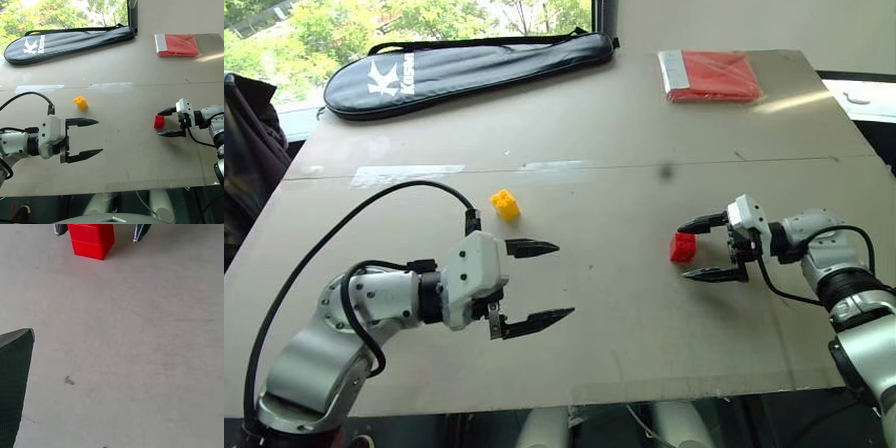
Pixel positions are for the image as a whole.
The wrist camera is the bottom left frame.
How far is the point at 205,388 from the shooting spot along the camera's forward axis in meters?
0.198

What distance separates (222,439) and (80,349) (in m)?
0.112

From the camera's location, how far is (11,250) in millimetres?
313

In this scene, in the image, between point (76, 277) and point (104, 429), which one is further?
point (76, 277)

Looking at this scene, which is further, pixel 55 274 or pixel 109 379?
pixel 55 274

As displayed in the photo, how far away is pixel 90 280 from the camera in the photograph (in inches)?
10.71

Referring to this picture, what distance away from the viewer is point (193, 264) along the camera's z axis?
10.60 inches

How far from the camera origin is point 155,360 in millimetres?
217

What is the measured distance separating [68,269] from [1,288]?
63 mm

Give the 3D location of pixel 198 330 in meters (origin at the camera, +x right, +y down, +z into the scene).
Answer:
(0.064, -0.004, 0.227)

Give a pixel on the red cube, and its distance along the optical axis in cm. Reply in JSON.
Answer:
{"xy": [90, 231], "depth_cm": 27.2}

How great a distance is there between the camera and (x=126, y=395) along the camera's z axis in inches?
7.97

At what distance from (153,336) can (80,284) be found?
8.5cm

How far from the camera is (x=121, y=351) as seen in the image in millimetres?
224

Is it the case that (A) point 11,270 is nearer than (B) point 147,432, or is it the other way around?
(B) point 147,432

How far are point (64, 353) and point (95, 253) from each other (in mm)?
109

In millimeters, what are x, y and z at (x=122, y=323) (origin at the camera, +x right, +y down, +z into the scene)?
(8, -10, 239)

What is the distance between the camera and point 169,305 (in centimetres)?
24.5
